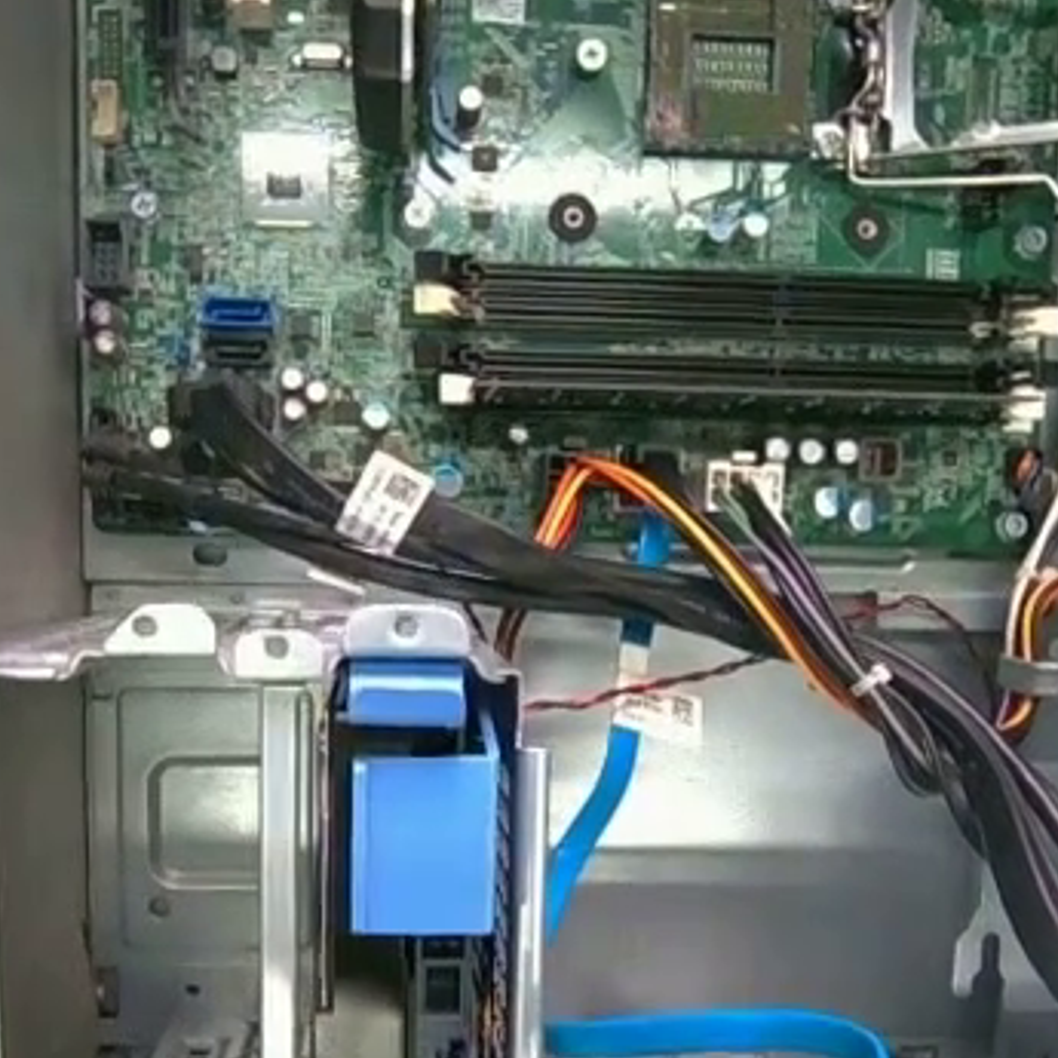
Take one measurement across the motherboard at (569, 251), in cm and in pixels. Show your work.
Real size ≈ 24.4 cm
Edge pixels: (84, 251), (1053, 251)
Size in pixels = 1053 − 84 = 969 px
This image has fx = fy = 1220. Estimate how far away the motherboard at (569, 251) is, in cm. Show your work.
Distance = focal length × real size ÷ size in pixels = 1220 × 24.4 ÷ 969 = 30.7 cm
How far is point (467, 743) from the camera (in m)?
0.186
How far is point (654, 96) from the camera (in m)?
0.299
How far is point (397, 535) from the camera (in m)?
0.243
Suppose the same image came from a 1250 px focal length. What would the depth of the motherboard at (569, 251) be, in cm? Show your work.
Distance = focal length × real size ÷ size in pixels = 1250 × 24.4 ÷ 969 = 31.5 cm
